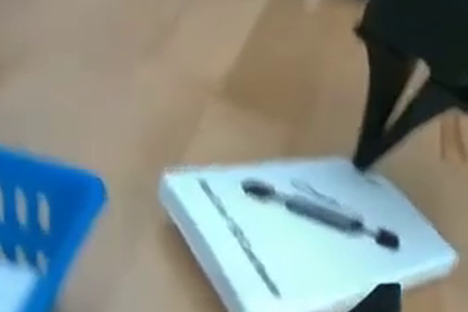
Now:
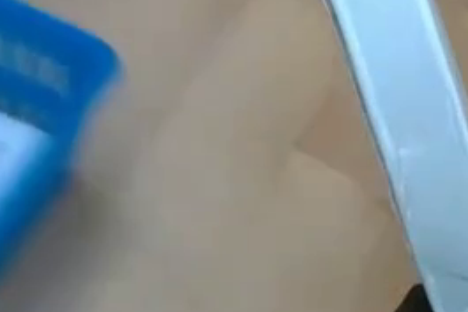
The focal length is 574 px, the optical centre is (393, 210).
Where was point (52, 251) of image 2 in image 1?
out of view
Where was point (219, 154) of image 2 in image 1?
[193, 266]
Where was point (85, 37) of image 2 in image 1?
[77, 173]
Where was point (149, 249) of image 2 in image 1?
out of view
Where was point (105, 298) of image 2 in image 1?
out of view
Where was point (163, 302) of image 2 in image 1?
out of view
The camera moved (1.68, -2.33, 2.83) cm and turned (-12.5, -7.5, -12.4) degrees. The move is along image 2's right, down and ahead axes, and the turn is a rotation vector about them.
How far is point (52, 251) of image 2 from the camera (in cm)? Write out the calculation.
Same point in image 1: out of view, so can't triangulate
Depth by eye ≈ 18.2 cm
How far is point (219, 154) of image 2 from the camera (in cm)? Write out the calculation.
Same point in image 1: (193, 266)
Lens distortion: small
With the camera's turn undone = (193, 266) rotated by (12.5, 7.5, 12.4) degrees = (278, 106)
Disparity in x = 278 - 219 = 59 px
Pixels from centre = 278 - 393 = -115 px
Depth = (focal length * move right - pixels from centre * move ahead) / disparity = (574 * 1.68 - (-115) * 2.83) / 59 = (964.32 - (-325.45)) / 59 = 1289.77 / 59 = 21.9 cm
